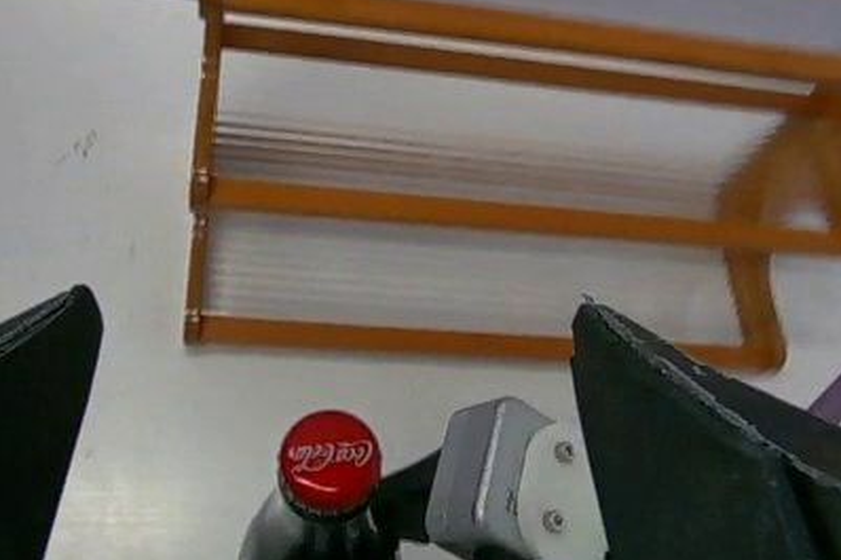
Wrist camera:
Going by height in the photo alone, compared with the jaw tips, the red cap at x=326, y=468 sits lower.
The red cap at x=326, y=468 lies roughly 0.078 meters from the fingertips.
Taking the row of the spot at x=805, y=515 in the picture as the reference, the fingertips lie above it.
